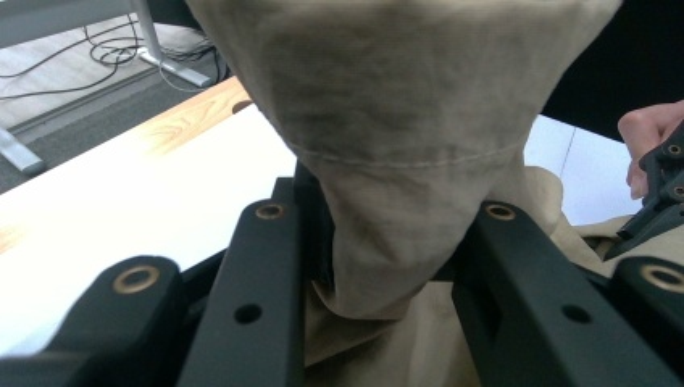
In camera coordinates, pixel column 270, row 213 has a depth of 85 millimeters.
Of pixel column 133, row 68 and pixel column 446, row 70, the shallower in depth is pixel column 446, row 70.
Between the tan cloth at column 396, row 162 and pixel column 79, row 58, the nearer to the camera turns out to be the tan cloth at column 396, row 162.
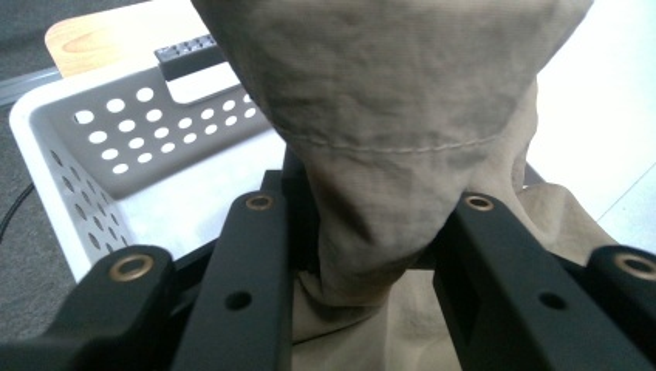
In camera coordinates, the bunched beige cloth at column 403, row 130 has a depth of 58 millimeters.
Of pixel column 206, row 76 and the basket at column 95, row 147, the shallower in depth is the basket at column 95, row 147.
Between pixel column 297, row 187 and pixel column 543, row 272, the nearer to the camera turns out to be pixel column 543, row 272.
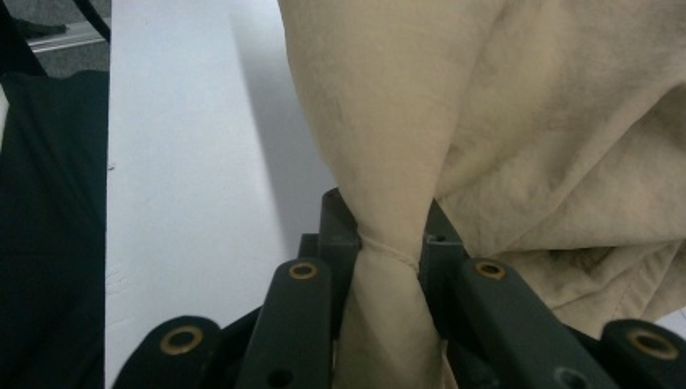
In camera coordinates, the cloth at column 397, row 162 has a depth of 78 millimeters.
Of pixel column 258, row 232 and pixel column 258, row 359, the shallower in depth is pixel column 258, row 359.
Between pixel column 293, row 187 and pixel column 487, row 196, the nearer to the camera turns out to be pixel column 487, row 196.
